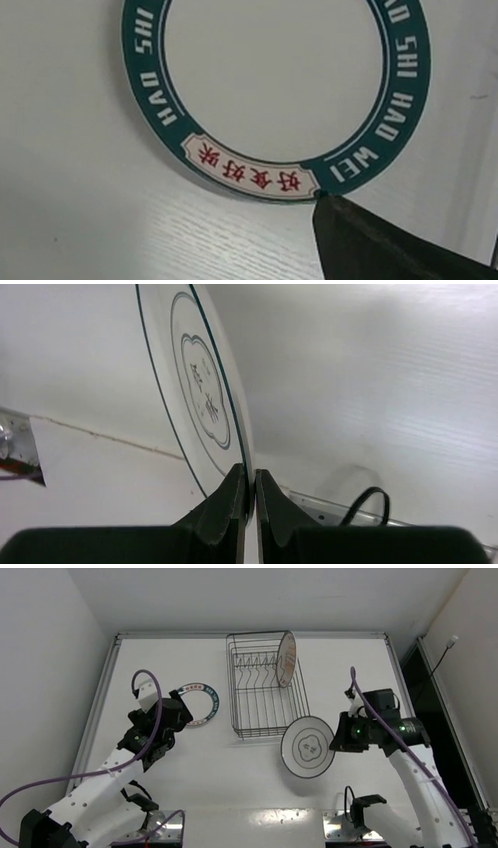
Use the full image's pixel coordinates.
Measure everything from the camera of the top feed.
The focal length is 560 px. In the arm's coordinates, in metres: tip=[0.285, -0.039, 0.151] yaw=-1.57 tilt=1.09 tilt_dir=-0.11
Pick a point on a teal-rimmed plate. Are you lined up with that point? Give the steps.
Teal-rimmed plate: pixel (277, 47)
Where the gripper would land if lowered straight down: (96, 228)
Gap right in the image ≈ 0.101 m
Gap up in the image ≈ 0.102 m
Image right, in the arm's axes = (cos(yaw), sin(yaw)) = (cos(-1.57), sin(-1.57)) = (0.001, -1.000)
Image up, in the arm's axes = (-sin(yaw), cos(yaw)) = (1.000, 0.001)
Move = gap right · image right + gap up · image up = 0.101 · (0.001, -1.000) + 0.102 · (1.000, 0.001) = (0.102, -0.101) m
Goal = tip + move = (0.285, -0.039) + (0.102, -0.101) = (0.387, -0.140) m
Length of the move = √(0.102² + (-0.101)²) = 0.144 m
Lined up (within 0.02 m)? 0.144 ≥ 0.02, so no
